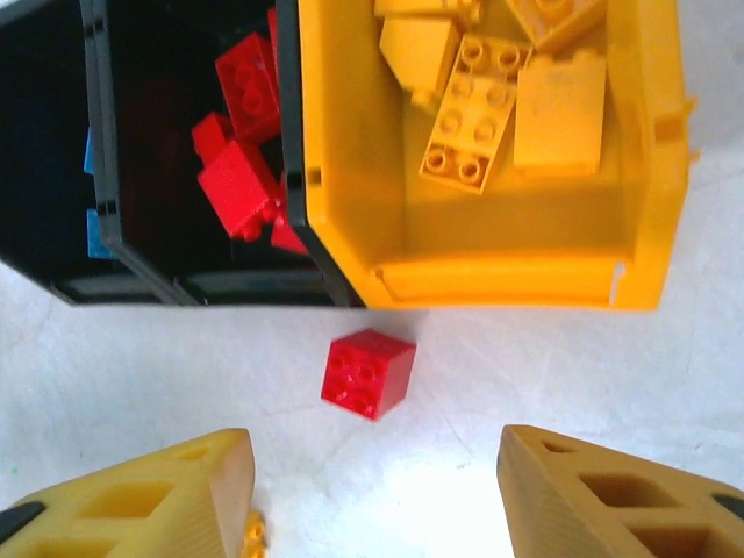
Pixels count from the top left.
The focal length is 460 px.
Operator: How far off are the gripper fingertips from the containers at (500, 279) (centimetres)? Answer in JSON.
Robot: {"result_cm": 11}
